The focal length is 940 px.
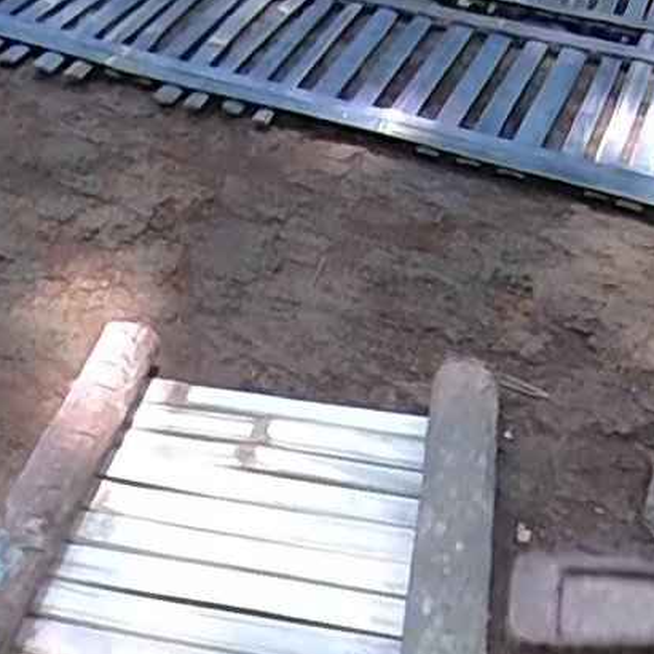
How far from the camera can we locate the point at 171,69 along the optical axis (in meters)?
1.348

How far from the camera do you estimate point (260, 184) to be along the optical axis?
120.8 centimetres

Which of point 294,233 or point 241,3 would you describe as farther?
point 241,3

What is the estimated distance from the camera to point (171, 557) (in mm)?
831

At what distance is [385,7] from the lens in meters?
1.514

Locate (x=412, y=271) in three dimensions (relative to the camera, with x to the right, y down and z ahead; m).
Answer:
(0.097, -0.064, 1.089)

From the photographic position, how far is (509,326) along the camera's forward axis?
3.427 feet

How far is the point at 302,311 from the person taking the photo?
1.054 meters

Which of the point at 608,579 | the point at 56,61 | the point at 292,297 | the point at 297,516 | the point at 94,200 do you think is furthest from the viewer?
the point at 56,61

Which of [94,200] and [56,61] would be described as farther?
[56,61]

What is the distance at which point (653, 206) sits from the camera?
1.154 m

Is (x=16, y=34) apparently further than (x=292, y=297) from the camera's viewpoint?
Yes

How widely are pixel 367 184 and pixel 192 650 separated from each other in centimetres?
64.8

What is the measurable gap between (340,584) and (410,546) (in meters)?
0.070

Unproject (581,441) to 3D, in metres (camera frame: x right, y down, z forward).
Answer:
(0.248, 0.111, 0.949)

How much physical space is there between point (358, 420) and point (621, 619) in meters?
0.691

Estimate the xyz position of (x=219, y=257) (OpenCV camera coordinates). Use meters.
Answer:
(-0.128, -0.082, 1.112)

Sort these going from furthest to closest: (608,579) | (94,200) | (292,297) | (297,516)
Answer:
(94,200) → (292,297) → (297,516) → (608,579)

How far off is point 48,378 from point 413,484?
399mm

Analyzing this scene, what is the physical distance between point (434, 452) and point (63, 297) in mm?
480

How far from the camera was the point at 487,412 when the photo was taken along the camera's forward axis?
881 millimetres

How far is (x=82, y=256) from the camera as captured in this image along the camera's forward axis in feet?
3.650

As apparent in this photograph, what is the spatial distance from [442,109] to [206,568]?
2.693 feet
